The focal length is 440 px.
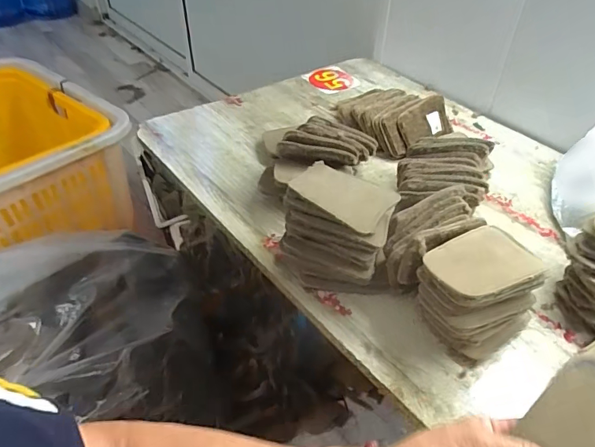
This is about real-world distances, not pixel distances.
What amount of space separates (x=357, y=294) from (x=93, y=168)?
0.835 metres

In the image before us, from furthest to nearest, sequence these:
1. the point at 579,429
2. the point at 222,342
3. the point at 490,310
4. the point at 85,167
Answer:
the point at 85,167 > the point at 222,342 > the point at 490,310 > the point at 579,429

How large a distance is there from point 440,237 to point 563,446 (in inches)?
10.00

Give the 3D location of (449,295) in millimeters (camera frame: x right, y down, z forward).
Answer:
(151, 72, 430)

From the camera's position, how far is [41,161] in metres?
1.045

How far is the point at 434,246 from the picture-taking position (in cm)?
47.5

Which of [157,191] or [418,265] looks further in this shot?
[157,191]

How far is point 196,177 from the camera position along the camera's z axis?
73.5 cm

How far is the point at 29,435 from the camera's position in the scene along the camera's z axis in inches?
9.52

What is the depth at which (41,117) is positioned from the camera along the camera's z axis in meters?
1.530

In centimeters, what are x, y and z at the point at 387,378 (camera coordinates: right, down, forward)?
(9.7, 16.5, 46.7)

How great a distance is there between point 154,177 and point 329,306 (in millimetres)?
944

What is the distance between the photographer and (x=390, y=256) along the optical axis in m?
0.509

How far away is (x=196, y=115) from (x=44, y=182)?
17.46 inches

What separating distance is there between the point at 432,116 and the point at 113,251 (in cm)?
67.9

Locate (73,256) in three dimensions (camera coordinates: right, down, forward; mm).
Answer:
(-441, 65, 923)

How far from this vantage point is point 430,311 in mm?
481

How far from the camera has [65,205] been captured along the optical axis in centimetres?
111.9

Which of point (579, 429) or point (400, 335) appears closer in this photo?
point (579, 429)

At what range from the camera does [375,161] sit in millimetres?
768

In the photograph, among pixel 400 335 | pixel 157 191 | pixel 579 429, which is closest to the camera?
pixel 579 429

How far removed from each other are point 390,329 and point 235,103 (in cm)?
62.0

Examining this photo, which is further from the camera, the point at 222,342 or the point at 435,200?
the point at 222,342
